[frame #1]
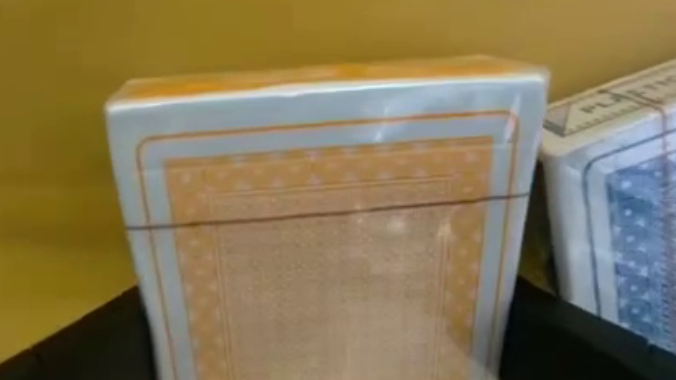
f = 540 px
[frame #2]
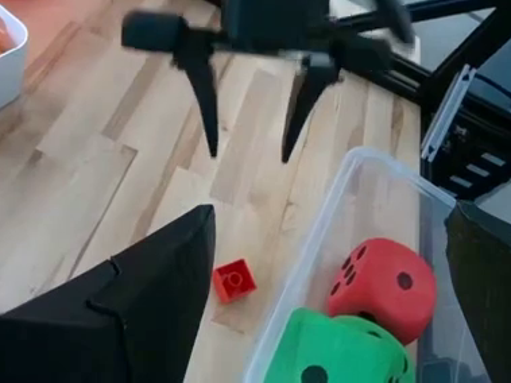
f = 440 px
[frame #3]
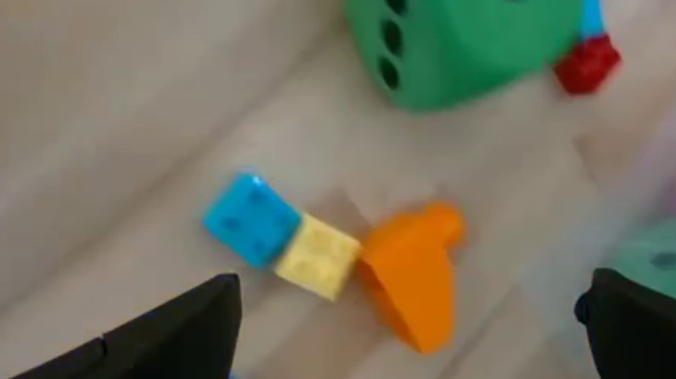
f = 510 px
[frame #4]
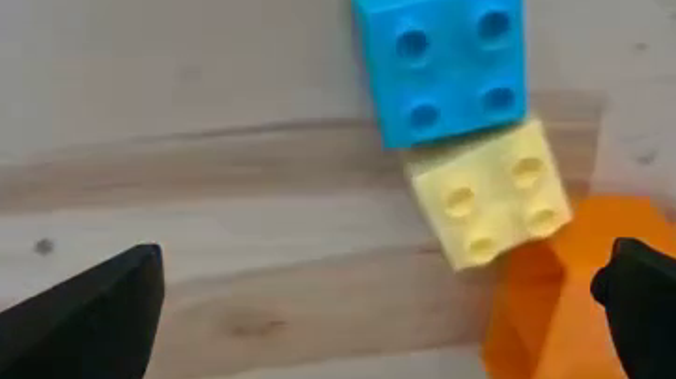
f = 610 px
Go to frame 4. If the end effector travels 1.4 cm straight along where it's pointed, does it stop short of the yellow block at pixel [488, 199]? yep
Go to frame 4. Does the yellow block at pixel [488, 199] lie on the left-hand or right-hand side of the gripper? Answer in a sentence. Pretty sure it's right.
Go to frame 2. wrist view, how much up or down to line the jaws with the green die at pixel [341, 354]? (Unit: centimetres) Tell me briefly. 17.5 cm down.
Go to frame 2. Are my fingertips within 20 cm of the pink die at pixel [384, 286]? nope
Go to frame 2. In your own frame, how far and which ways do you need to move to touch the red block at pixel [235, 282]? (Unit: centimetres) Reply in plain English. To get to the red block at pixel [235, 282]: 6.4 cm left, 21.7 cm down and 25.9 cm forward.
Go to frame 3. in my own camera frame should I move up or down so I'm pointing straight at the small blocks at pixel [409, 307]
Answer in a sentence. The gripper should go down.
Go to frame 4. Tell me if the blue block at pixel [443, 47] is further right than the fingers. yep
